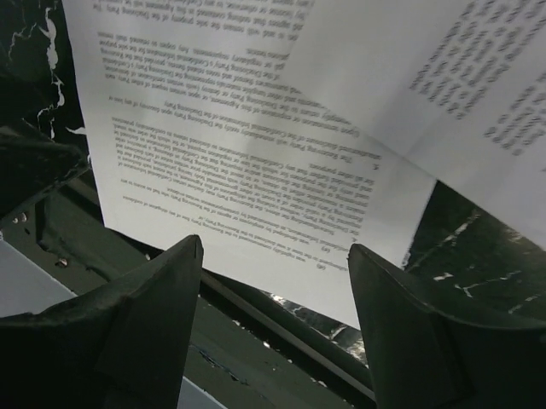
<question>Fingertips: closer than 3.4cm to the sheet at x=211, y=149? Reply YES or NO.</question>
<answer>NO</answer>
